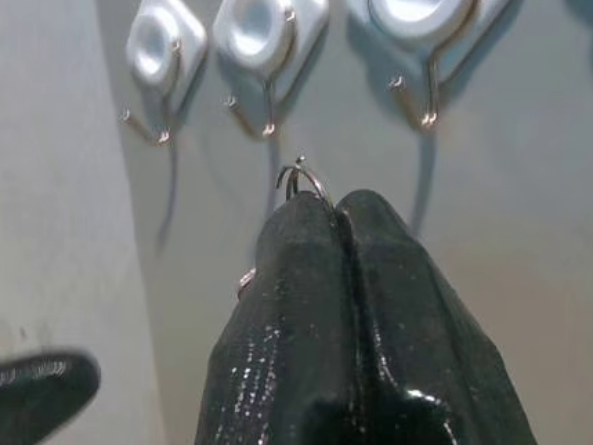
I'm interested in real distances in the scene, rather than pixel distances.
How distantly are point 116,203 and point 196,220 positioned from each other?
0.072m

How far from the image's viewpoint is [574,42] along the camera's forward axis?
12.3 centimetres

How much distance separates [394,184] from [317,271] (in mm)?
98

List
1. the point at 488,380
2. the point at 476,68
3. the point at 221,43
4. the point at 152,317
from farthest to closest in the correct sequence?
the point at 152,317 → the point at 221,43 → the point at 476,68 → the point at 488,380

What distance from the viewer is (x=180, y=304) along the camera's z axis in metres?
0.264

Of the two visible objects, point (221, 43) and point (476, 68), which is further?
point (221, 43)

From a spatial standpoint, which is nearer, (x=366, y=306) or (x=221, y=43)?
(x=366, y=306)

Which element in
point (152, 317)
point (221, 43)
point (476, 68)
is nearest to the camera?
point (476, 68)

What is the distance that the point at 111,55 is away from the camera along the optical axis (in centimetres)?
25.9

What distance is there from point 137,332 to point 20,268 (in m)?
0.164

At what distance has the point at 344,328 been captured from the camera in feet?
0.215

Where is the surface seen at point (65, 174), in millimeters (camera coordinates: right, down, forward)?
(-134, -28, 325)

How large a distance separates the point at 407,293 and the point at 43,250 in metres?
0.356

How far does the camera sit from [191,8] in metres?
0.206

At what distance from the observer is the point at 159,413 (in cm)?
30.5

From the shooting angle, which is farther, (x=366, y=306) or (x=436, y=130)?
(x=436, y=130)

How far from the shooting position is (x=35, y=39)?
1.030ft

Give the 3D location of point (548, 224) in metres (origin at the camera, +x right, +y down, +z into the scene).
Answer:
(0.061, 0.000, 0.137)

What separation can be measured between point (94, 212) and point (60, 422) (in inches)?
6.68

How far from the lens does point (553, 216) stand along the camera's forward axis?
5.33 inches

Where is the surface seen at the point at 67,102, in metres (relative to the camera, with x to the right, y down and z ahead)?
(-0.126, -0.066, 0.303)

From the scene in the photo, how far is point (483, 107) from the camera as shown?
5.52 inches

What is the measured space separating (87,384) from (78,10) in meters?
0.195
